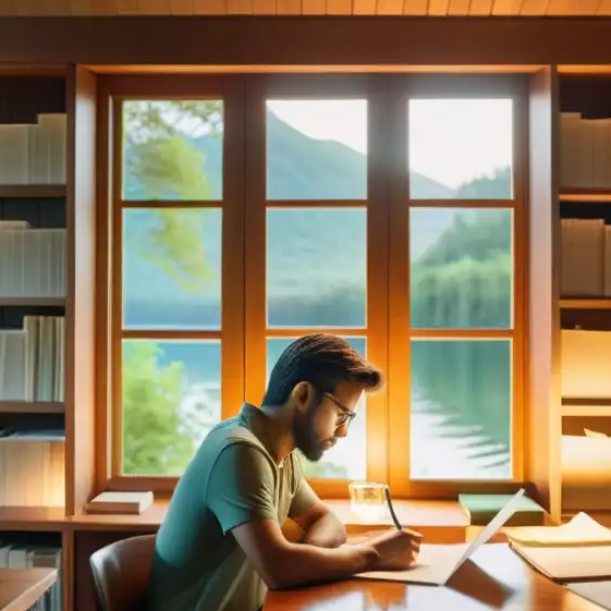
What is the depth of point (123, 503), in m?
3.672
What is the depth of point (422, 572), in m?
2.766
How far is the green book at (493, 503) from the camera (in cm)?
355.5
